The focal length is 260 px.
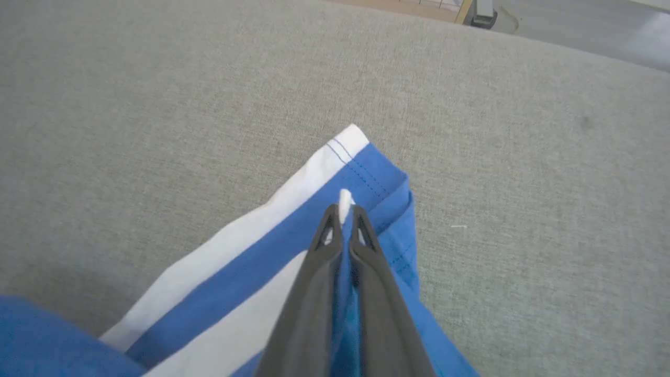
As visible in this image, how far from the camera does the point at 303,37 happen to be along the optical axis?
0.620ft

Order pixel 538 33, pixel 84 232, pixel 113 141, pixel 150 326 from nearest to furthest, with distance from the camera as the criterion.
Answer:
pixel 150 326 < pixel 84 232 < pixel 113 141 < pixel 538 33

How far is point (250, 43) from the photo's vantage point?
18.6 cm

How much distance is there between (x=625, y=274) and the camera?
12.2 centimetres

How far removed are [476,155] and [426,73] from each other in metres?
0.068

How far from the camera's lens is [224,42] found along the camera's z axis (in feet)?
0.610

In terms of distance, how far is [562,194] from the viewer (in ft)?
0.454

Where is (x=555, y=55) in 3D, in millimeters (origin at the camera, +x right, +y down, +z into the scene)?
(164, -98, 187)

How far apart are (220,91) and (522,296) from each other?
8.00 inches

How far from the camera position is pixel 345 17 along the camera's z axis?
202 millimetres

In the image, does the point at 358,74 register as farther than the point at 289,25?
No

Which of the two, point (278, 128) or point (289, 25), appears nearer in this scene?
point (278, 128)

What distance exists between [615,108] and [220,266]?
0.262 m

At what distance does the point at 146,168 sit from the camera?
14.5cm

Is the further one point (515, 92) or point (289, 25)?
point (289, 25)

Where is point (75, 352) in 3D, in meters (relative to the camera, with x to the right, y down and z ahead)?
(-0.097, 0.062, 0.090)

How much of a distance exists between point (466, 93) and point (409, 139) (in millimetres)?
54

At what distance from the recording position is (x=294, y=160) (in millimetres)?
146

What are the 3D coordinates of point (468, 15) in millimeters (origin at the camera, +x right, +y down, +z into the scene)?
(331, -429, 634)

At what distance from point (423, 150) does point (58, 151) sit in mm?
221

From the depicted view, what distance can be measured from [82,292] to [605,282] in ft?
0.842

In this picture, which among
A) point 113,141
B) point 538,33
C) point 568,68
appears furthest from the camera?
point 538,33

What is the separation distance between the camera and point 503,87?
6.69 inches
